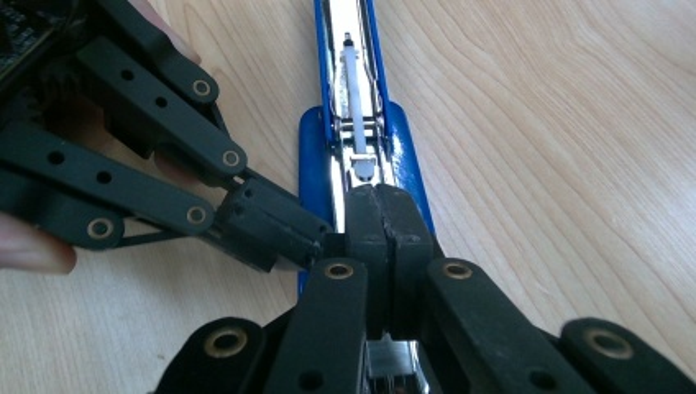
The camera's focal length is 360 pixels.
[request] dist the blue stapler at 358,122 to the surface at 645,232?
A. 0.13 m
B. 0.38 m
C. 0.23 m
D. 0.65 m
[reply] A
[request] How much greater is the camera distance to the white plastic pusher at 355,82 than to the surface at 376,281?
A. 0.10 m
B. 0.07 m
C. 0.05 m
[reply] C
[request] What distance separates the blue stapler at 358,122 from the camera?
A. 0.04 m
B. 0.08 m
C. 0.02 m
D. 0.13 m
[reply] D
